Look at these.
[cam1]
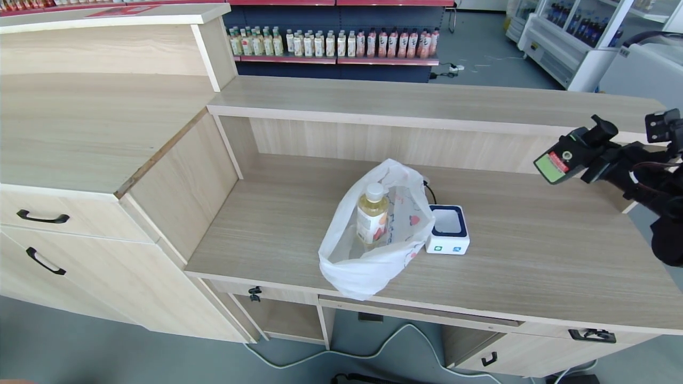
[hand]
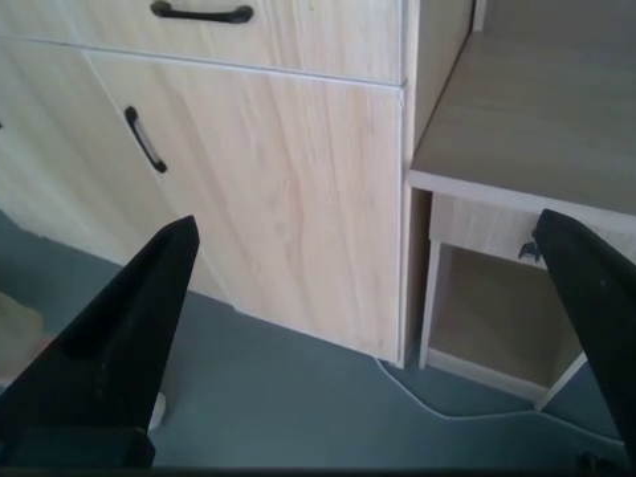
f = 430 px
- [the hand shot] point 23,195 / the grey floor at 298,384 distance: 33.5 in
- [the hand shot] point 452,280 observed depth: 40.6 in
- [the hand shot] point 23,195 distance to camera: 43.4 in
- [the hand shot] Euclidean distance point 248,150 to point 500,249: 14.1 in
